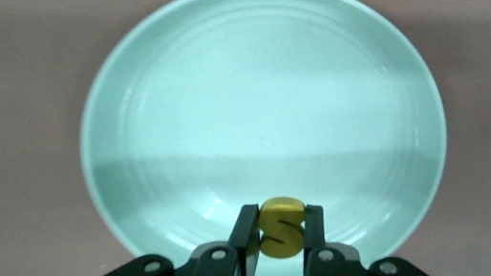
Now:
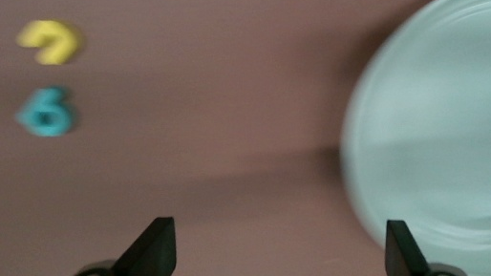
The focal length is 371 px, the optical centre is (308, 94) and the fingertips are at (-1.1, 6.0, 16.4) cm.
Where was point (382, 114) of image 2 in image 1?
[126, 118]
